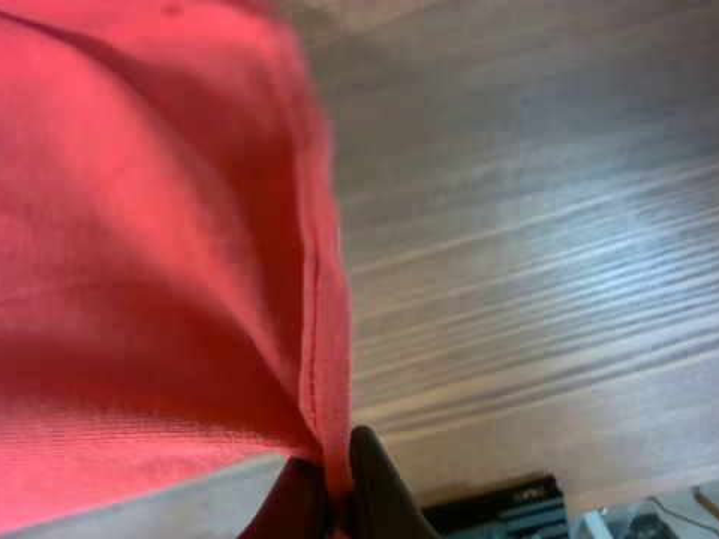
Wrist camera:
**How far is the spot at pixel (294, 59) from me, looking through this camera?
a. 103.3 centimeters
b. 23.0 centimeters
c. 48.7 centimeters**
b

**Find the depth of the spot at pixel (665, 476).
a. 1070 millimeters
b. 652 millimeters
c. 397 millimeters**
c

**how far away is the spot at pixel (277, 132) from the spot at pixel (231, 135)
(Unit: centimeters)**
2.3 centimeters.

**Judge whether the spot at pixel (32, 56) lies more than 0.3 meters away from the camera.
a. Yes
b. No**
b

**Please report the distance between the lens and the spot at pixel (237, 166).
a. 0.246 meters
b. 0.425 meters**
a

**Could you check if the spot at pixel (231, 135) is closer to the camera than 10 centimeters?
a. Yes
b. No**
b

